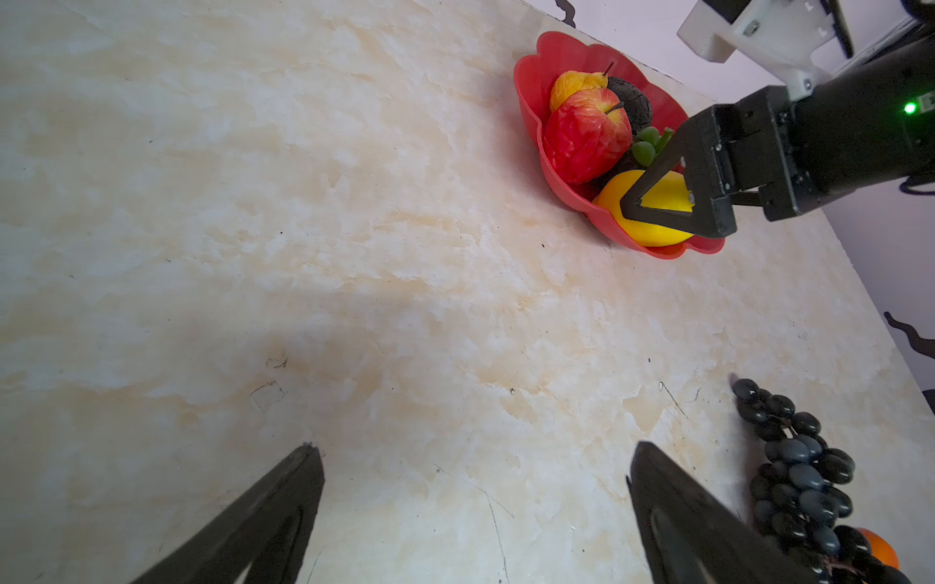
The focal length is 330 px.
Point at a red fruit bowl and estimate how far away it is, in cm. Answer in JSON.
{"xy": [563, 53], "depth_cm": 33.4}
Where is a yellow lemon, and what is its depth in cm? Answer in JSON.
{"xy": [667, 195], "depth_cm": 24.5}
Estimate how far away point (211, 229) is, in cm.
18.5
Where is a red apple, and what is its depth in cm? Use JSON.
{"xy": [589, 136], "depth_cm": 27.2}
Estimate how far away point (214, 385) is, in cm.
16.0
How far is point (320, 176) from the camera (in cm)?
22.3
